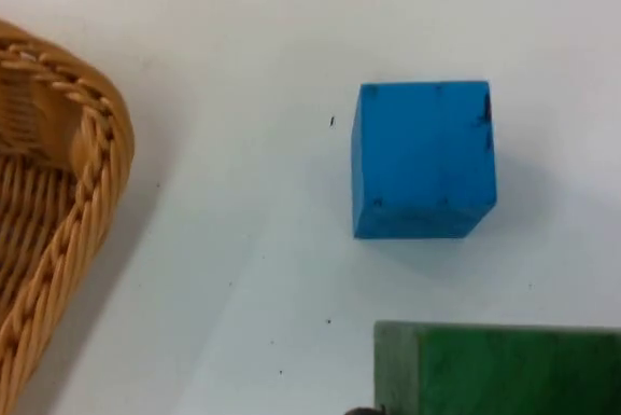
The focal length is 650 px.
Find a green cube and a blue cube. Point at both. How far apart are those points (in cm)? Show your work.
Green cube: pixel (505, 414), depth ≈ 9.0 cm
Blue cube: pixel (421, 142), depth ≈ 24.8 cm
Difference across the image ≈ 7.3 cm
Depth difference = 24.8 − 9.0 = 15.8 cm
Distance = √(difference across the image² + depth difference²) = √(7.3² + 15.8²) = 17.4 cm
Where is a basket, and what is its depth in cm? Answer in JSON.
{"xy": [33, 134], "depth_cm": 28.3}
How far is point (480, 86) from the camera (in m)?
0.252
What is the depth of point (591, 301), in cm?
28.3
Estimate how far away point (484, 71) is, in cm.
30.8
